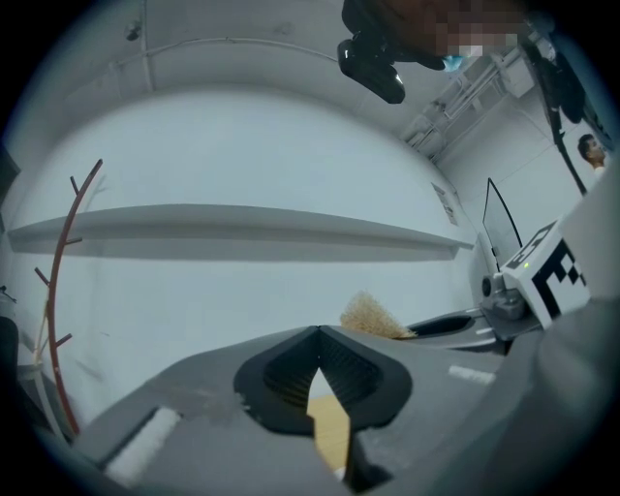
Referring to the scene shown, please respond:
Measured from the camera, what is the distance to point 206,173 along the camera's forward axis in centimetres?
42.6

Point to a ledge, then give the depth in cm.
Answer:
(243,228), 56.1 cm

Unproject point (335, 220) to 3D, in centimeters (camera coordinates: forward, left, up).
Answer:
(57.9, -9.5, 12.0)

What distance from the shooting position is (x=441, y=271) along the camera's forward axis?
93.1cm

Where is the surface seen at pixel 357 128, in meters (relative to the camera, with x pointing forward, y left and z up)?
(0.934, -0.362, 0.966)

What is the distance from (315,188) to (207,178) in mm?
405

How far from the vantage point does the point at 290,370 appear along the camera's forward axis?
7.0cm

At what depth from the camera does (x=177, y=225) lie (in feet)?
1.532

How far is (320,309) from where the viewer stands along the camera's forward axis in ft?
1.878

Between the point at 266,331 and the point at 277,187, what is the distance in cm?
53.2

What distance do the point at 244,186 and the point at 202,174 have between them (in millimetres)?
169

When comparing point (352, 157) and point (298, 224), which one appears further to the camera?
point (352, 157)

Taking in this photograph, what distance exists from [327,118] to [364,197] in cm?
72.2

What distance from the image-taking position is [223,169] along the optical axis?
0.453 meters

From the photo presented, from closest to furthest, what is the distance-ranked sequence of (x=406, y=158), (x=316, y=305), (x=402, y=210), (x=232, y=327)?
(x=232, y=327) < (x=316, y=305) < (x=402, y=210) < (x=406, y=158)

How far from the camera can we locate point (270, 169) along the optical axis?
52.0cm

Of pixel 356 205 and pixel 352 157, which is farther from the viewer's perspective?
pixel 352 157

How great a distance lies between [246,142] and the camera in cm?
52.4
